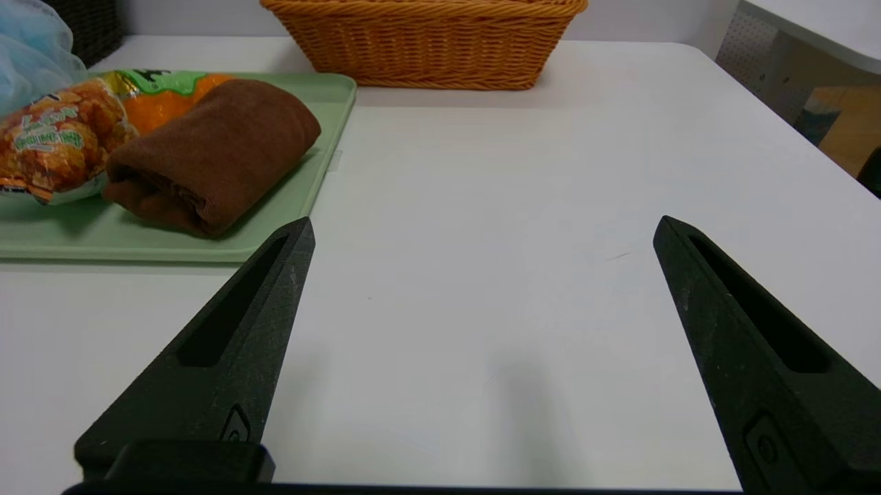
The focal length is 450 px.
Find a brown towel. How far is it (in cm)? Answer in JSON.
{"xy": [190, 174], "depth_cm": 24.2}
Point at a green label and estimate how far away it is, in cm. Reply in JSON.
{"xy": [154, 81], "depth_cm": 32.6}
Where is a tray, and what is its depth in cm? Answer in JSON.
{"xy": [87, 229], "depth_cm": 28.4}
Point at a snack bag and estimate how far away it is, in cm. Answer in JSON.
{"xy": [62, 135], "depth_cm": 25.9}
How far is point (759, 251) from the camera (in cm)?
27.8
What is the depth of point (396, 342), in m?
0.225
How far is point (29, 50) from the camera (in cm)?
33.8
